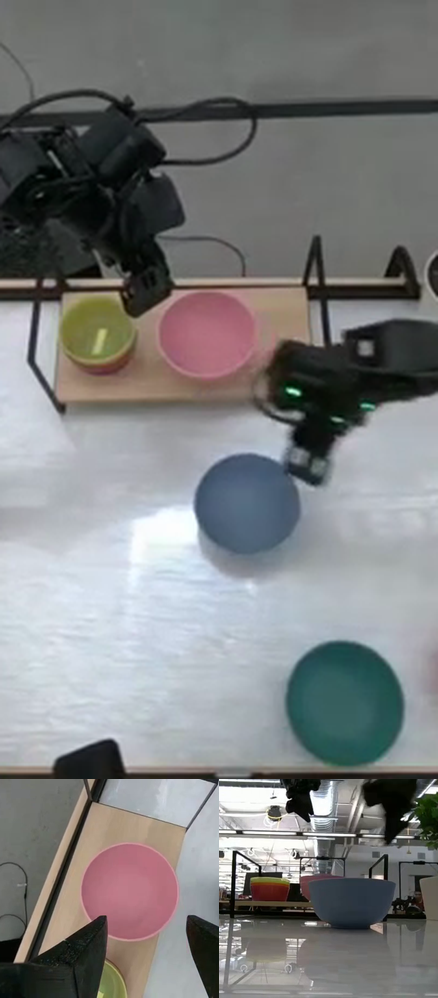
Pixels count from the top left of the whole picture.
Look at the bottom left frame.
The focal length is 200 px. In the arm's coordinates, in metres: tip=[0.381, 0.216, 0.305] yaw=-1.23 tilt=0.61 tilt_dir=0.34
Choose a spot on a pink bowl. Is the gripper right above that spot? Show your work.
Pink bowl: at (130, 891)
Where the gripper would land: (137, 936)
Error right in the image ~ -0.010 m
Error up in the image ~ 0.081 m
Image right, in the arm's axes = (cos(yaw), sin(yaw)) = (cos(-1.23), sin(-1.23)) = (0.334, -0.942)
Image up, in the arm's axes = (-sin(yaw), cos(yaw)) = (0.942, 0.334)
Move = error right * image right + error up * image up = -0.010 * (0.334, -0.942) + 0.081 * (0.942, 0.334) = (0.073, 0.036) m
Target = tip + move = (0.381, 0.216) + (0.073, 0.036) = (0.454, 0.252) m
Length of the move = sqrt(0.073**2 + 0.036**2) = 0.081 m
Lined up (within 0.02 m)? 0.081 >= 0.02, so no
